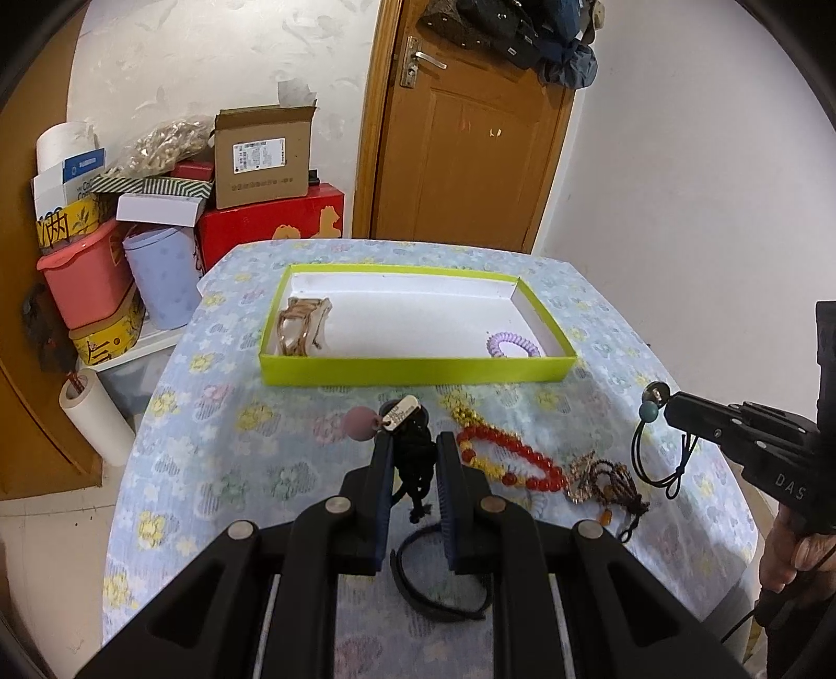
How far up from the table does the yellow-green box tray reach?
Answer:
26 millimetres
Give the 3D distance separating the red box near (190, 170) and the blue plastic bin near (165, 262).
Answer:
218 millimetres
